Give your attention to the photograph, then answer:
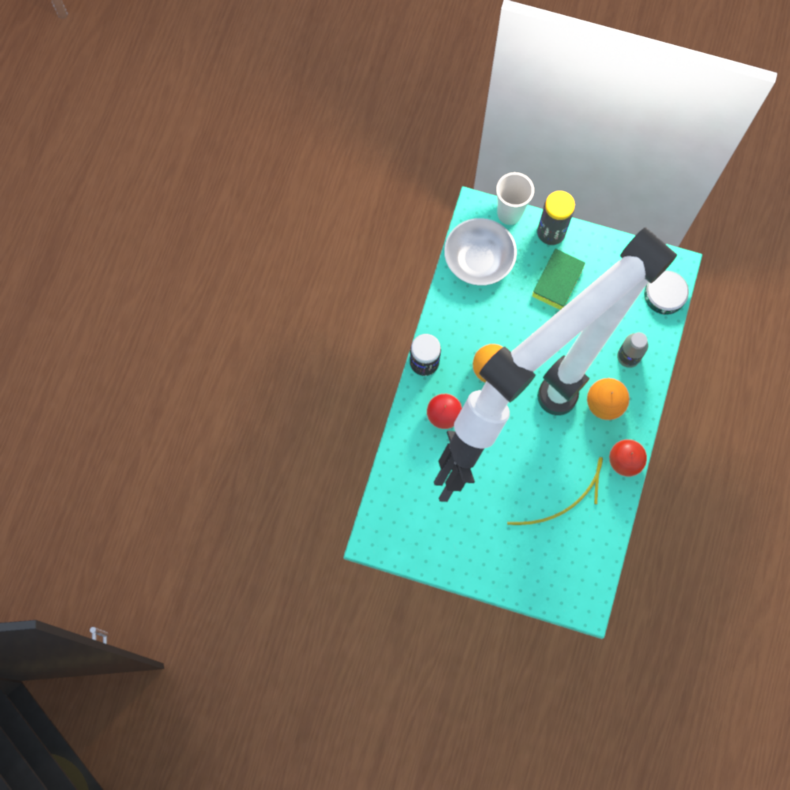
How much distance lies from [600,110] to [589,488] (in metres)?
0.811

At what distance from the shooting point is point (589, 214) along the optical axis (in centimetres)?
302.1

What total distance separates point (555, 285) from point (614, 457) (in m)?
0.373

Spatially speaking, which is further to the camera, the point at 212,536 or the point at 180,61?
the point at 180,61

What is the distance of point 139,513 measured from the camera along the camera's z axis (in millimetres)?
3062

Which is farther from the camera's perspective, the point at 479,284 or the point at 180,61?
the point at 180,61

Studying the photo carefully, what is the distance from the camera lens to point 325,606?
3.001 m

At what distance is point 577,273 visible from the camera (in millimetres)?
2443

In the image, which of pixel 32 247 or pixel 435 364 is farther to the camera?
pixel 32 247

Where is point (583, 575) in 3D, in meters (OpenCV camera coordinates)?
(0.359, 0.343, 2.305)

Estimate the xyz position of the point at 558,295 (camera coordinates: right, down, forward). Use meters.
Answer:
(0.329, -0.199, 2.429)

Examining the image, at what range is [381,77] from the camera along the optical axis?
340.5cm

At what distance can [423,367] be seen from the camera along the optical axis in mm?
2353

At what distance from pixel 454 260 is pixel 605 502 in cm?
57.3

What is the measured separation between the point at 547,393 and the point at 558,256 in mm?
292

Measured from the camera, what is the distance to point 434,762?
2.901 m

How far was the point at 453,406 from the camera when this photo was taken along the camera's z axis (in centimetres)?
233.1

